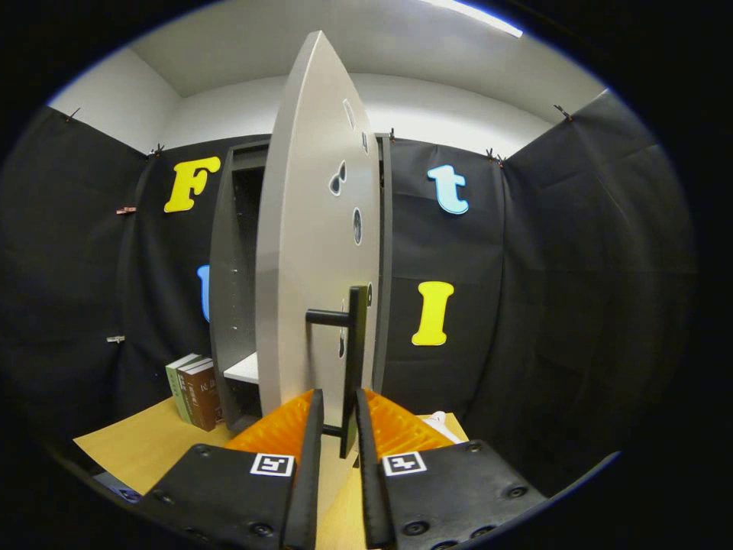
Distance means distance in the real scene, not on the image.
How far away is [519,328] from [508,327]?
77 millimetres

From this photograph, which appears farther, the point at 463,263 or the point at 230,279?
the point at 463,263

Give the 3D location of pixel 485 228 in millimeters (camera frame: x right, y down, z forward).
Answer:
(575, -257, 1095)

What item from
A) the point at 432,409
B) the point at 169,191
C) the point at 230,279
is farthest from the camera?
the point at 432,409

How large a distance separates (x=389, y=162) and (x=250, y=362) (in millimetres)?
644

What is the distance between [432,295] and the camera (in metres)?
1.07

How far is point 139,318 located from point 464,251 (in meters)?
1.55

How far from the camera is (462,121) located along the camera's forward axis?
1.12 metres

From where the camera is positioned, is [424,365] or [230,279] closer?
[230,279]

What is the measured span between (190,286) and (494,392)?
1.49 m

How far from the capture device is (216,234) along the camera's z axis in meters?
0.48

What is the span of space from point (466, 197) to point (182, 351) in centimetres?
151.9

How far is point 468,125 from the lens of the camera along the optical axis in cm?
112.7

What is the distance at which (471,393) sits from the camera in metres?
1.10

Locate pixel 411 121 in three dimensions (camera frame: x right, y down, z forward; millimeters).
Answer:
(268, -941, 1091)

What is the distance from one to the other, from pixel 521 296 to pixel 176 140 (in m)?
1.98

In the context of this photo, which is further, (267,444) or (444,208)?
(444,208)

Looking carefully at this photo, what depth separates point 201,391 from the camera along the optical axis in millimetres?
539

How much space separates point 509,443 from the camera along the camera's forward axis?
736 mm

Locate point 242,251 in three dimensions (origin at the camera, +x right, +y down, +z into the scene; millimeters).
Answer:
(-321, -73, 593)

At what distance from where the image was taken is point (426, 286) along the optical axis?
1.06 metres

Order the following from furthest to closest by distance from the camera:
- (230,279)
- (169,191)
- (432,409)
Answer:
(432,409) → (169,191) → (230,279)

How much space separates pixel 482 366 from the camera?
1.10 meters
